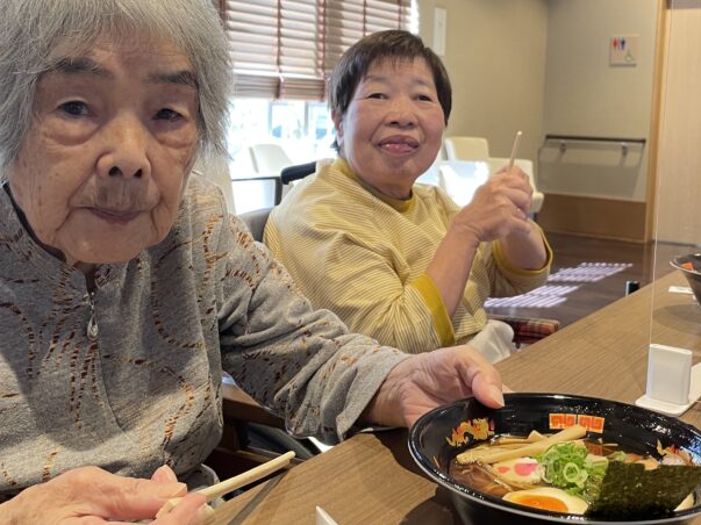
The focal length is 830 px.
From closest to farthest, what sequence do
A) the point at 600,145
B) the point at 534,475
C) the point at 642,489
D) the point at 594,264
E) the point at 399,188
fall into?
the point at 642,489, the point at 534,475, the point at 399,188, the point at 594,264, the point at 600,145

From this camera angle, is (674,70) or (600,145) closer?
(674,70)

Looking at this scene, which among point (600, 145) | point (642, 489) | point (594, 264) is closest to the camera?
point (642, 489)

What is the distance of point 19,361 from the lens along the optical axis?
0.90m

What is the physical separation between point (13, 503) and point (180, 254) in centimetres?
43

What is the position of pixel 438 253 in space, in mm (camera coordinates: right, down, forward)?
(168, -17, 1563)

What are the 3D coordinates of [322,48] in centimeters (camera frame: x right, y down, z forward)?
(-17, -132, 502)

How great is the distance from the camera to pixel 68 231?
34.6 inches

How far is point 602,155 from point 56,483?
700 centimetres

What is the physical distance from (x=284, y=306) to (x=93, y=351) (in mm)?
288

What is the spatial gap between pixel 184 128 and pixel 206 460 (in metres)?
0.62

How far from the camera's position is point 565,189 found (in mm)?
7421

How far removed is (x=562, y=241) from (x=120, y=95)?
654 cm

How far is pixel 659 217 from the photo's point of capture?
1398 mm

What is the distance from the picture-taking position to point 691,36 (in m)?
1.22

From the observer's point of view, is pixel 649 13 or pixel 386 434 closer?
pixel 386 434

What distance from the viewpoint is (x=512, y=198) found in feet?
5.29

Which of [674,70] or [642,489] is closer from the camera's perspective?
[642,489]

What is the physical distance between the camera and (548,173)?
7503 mm

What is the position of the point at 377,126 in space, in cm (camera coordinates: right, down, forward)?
(6, -28, 169)

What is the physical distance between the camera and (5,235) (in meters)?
0.90

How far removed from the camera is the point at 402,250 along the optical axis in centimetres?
169

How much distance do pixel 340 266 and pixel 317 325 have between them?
1.20 ft
